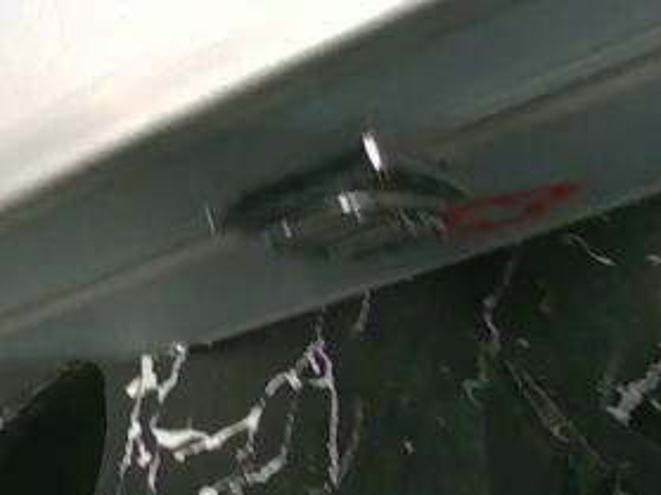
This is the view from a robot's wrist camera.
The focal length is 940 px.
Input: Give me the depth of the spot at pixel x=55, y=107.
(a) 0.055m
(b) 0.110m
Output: b
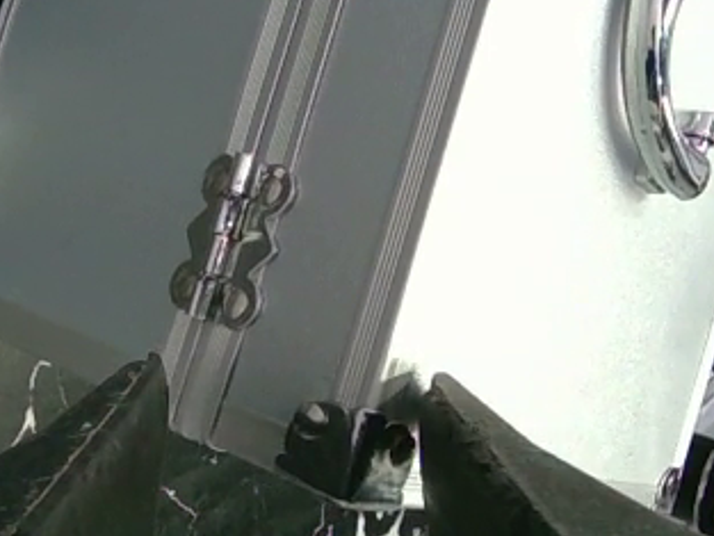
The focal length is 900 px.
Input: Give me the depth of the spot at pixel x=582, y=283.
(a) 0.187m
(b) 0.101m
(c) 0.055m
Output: a
